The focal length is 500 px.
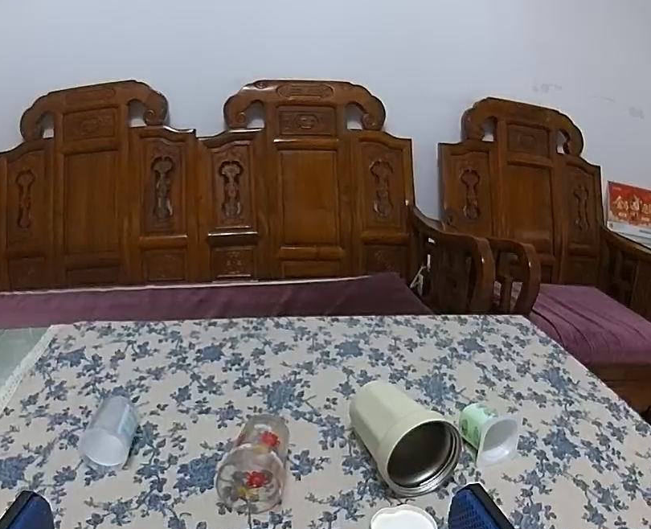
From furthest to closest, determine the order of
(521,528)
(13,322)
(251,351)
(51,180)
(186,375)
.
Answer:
(51,180) → (13,322) → (251,351) → (186,375) → (521,528)

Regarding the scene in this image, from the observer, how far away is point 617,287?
161.4 centimetres

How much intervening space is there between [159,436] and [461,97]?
1.546 metres

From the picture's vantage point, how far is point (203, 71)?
4.990 feet

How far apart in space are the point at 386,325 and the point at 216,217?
0.813 metres

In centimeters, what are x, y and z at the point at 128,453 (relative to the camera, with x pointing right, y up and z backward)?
(-22.7, -21.6, -51.1)

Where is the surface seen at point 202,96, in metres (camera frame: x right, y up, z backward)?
(-0.386, 0.566, -1.539)

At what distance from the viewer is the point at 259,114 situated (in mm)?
1574

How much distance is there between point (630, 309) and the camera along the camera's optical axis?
4.744 ft

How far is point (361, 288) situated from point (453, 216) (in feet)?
1.507

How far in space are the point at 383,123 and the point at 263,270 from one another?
638mm

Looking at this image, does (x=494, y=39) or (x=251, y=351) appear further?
(x=494, y=39)

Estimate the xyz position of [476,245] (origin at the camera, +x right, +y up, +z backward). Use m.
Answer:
(0.349, 0.052, -1.112)

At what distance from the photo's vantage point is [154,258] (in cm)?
151.0

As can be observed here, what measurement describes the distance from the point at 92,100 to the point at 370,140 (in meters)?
0.927

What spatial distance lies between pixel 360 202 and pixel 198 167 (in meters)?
0.531

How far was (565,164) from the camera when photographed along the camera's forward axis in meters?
1.713

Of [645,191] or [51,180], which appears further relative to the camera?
[645,191]

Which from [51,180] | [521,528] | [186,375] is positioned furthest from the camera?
[51,180]

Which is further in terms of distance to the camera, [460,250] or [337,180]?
[337,180]

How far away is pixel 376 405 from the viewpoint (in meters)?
0.525

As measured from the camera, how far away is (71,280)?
1.470m

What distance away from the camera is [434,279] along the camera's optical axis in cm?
138.5
